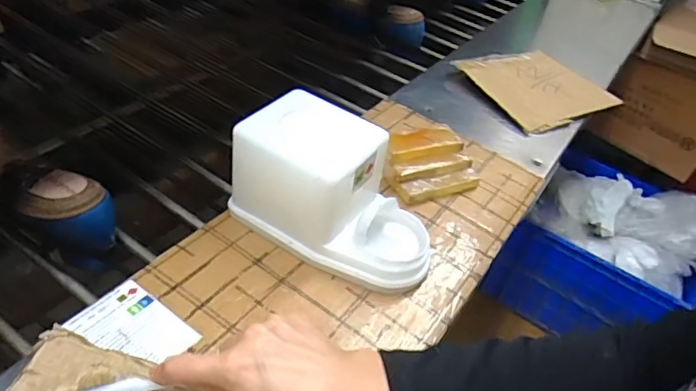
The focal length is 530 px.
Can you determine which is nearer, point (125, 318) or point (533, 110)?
point (125, 318)

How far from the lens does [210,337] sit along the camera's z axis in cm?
41.1

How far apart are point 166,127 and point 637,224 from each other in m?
1.19

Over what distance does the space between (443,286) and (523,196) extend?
188 millimetres

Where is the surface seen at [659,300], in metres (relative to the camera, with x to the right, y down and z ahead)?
(0.732, 0.248, 1.239)

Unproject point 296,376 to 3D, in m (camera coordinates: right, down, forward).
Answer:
(-0.032, 0.112, 0.324)

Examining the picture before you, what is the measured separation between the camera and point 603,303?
1341 millimetres

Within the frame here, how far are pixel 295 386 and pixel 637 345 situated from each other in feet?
0.72

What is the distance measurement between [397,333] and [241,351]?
0.16 meters

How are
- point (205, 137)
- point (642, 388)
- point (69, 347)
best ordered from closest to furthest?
1. point (642, 388)
2. point (69, 347)
3. point (205, 137)

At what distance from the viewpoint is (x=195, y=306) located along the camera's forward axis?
1.412 feet

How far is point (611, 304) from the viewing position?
132.8 cm

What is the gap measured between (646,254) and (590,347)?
3.526 feet

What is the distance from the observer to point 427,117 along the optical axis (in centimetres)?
71.9

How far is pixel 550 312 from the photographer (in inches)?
57.33

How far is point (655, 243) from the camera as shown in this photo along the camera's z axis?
1.34 meters

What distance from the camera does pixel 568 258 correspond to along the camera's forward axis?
1.31 metres

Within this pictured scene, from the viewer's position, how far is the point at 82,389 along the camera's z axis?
1.162 feet

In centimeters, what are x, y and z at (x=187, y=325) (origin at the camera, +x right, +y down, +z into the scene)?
(-12.6, 10.3, 41.5)

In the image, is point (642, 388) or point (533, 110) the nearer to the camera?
point (642, 388)

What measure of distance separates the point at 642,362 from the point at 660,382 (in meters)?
0.01

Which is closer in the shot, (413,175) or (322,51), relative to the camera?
(413,175)

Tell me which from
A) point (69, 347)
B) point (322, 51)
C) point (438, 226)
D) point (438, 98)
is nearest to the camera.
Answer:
point (69, 347)
